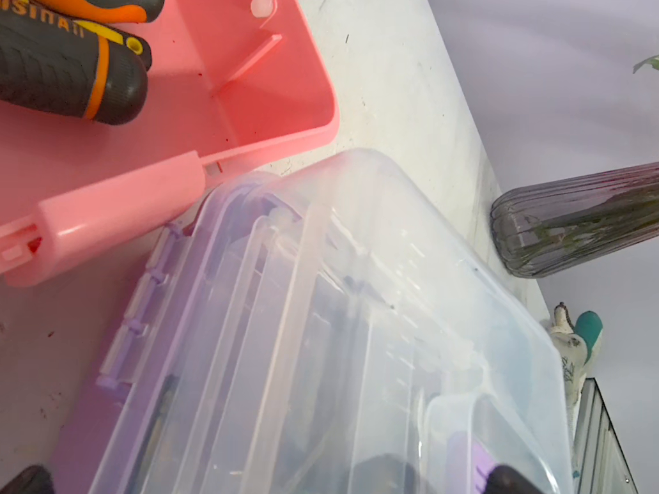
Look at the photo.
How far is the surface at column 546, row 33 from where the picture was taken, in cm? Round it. 59 centimeters from the camera.
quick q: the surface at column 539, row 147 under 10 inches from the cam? no
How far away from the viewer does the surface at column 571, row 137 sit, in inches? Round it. That's 24 inches.
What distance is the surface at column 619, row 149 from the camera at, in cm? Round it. Looks like 60 centimeters.
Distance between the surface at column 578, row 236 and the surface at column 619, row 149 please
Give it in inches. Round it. Looks like 7 inches.
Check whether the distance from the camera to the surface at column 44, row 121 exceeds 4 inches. yes
